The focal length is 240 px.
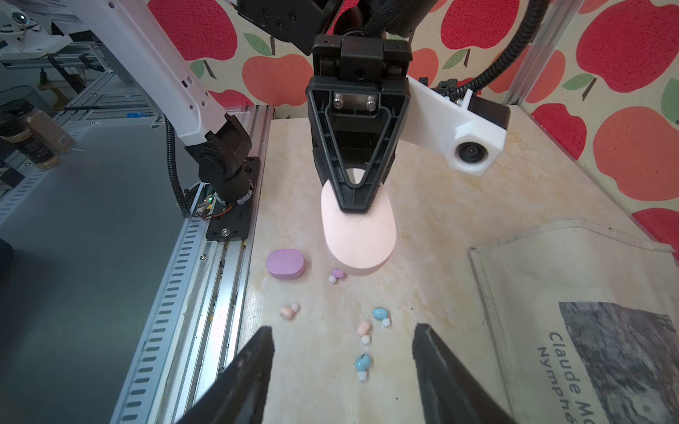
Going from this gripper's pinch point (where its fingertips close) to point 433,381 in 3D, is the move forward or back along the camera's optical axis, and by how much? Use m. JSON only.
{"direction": "back", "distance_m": 0.022}

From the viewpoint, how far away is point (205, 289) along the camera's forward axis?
0.367m

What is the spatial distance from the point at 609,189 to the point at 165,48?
0.844 m

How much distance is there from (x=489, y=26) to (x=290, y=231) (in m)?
0.674

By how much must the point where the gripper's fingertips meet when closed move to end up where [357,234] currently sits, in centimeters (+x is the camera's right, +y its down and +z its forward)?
(0.8, -3.7, 2.5)

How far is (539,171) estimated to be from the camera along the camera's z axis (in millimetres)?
527

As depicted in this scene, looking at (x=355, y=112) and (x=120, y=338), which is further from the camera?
(x=120, y=338)

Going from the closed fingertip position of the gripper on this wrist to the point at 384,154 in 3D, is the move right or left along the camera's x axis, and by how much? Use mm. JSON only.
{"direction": "right", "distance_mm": 24}

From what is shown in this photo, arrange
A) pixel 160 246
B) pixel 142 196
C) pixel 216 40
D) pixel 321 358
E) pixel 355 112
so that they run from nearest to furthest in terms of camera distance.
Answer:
pixel 355 112, pixel 321 358, pixel 160 246, pixel 142 196, pixel 216 40

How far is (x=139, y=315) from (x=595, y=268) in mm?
605

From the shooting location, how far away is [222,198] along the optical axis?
1.441 ft

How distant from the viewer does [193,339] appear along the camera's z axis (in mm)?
325

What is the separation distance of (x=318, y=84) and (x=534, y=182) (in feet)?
1.834

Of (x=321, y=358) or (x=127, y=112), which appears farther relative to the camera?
(x=127, y=112)

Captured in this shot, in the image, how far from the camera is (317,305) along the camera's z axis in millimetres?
354

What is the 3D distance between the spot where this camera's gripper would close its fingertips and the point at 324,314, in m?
0.272

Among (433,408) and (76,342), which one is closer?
(433,408)

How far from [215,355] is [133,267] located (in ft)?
0.691

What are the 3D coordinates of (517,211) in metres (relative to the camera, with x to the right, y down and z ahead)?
(0.341, 0.013, 0.461)

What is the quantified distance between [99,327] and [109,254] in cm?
11.9

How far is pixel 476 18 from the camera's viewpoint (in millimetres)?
575

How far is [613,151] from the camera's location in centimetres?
51.1

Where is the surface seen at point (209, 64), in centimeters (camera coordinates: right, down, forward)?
(-32.8, -32.5, 59.1)

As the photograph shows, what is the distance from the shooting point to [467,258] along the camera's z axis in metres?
0.402

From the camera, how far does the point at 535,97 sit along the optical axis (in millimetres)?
674

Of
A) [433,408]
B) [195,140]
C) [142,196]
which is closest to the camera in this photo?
[433,408]

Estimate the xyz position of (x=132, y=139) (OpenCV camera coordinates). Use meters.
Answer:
(-0.522, -0.150, 0.590)
